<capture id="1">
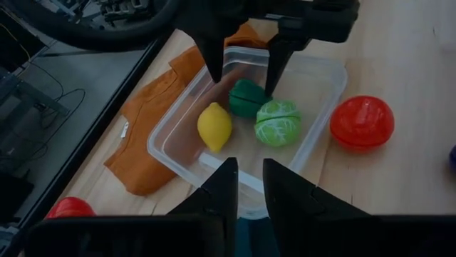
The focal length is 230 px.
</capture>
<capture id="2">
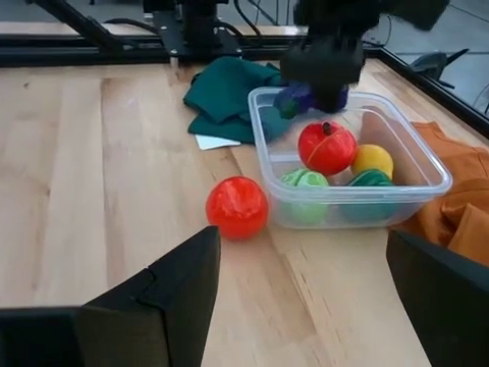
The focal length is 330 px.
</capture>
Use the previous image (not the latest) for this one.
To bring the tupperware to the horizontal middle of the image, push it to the left.
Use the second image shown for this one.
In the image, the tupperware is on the right.
